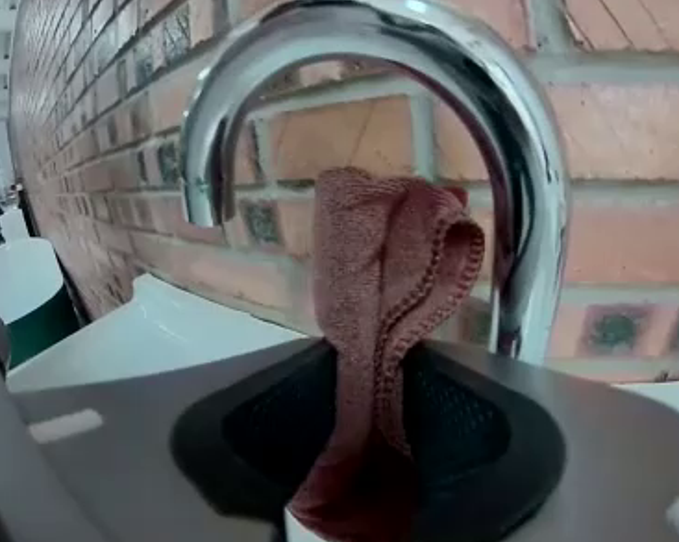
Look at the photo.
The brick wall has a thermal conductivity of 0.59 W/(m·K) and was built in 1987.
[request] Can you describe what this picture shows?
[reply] A gripper with black jaws holds a reddish-brown cloth in front of a curved chrome faucet and a brick wall.
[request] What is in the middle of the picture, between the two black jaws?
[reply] A maroon cloth
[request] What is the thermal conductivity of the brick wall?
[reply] The brick wall's thermal conductivity is 0.59 W/(m·K).
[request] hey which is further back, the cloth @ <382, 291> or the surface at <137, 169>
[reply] The farther one is the surface at <137, 169>.
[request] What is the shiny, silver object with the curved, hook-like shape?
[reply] It is a chrome faucet spout.
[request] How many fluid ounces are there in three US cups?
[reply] Three US cups hold 24 US fluid ounces.
